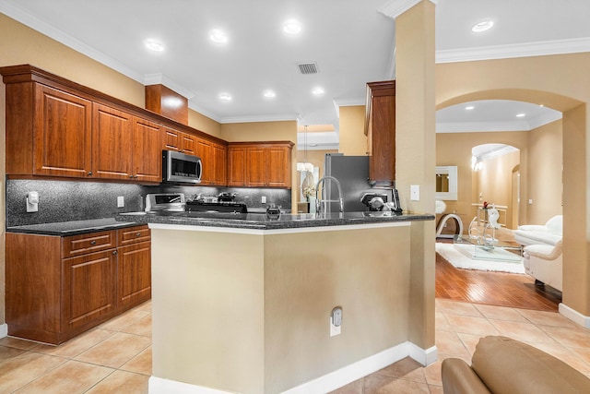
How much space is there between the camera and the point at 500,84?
2881 millimetres

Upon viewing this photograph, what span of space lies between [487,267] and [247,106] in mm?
5109

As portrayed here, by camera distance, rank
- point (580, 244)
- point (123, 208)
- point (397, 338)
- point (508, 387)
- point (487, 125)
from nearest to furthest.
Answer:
point (508, 387) < point (397, 338) < point (580, 244) < point (123, 208) < point (487, 125)

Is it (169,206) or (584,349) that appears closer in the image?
(584,349)

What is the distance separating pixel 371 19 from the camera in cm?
262

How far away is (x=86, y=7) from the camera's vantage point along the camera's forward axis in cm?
249

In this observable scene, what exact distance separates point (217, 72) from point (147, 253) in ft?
8.27

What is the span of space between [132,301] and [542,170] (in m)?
8.43

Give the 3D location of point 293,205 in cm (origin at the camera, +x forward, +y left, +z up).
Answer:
(592, 3, -18)

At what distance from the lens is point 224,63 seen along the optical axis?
3572mm

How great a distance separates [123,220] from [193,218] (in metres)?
0.42

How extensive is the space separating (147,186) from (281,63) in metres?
2.59

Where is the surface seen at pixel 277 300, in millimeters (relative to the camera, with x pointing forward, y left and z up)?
(1568, 96, -579)

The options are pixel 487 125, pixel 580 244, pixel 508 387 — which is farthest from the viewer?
pixel 487 125

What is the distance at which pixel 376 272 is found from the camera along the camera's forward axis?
197cm

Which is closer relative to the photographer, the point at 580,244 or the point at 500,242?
the point at 580,244

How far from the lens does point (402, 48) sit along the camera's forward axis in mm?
2328

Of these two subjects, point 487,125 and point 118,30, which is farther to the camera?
point 487,125

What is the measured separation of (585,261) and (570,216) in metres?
0.46

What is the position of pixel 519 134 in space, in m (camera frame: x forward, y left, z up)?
(7.12, -5.71, 1.60)

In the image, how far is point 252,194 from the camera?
603 cm

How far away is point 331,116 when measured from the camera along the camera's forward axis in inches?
238

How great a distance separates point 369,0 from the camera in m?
2.35
